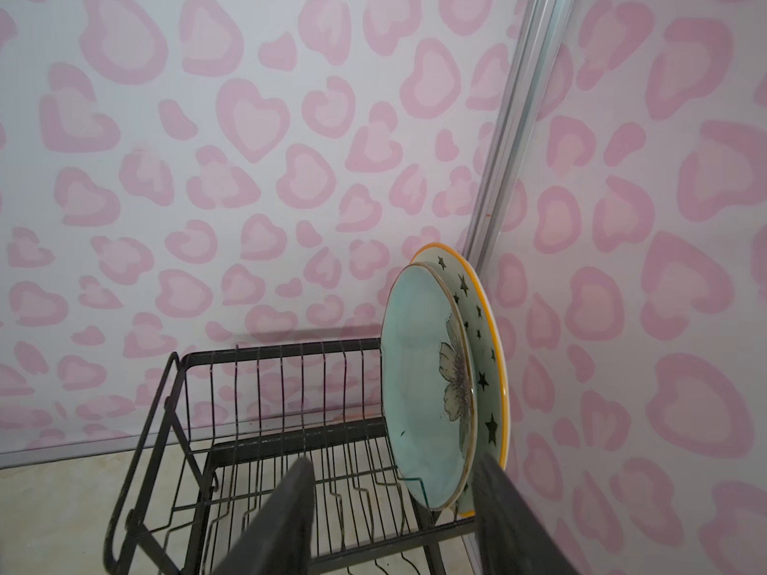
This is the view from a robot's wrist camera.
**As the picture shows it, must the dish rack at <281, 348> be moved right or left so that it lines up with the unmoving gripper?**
right

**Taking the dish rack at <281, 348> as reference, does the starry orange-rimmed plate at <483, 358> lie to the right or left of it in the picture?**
right

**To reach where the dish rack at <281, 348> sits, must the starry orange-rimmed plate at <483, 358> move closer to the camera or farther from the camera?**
farther

